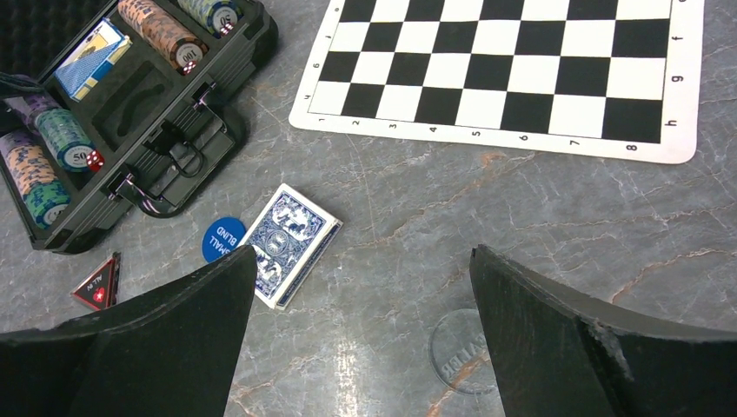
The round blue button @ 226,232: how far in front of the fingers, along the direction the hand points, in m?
0.128 meters
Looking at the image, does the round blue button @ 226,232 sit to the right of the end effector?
Nope
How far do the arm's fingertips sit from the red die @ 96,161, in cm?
37.2 centimeters
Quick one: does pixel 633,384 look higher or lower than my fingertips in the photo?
Lower
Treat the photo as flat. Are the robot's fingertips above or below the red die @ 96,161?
Below
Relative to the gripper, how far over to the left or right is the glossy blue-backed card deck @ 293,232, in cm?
Left by 6.1 centimeters
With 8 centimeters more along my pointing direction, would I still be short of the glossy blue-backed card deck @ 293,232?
Yep
